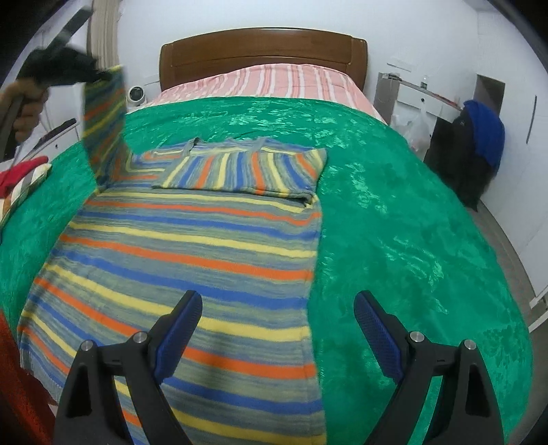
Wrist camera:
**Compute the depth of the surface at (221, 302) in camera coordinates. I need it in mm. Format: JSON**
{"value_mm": 158}

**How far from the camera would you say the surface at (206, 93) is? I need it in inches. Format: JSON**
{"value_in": 45.1}

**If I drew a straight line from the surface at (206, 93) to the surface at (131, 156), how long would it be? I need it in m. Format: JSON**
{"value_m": 1.142}

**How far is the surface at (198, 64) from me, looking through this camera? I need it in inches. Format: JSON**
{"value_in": 50.6}

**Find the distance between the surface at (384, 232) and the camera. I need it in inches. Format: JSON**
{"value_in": 9.3}

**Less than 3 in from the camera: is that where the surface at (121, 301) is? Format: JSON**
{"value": false}

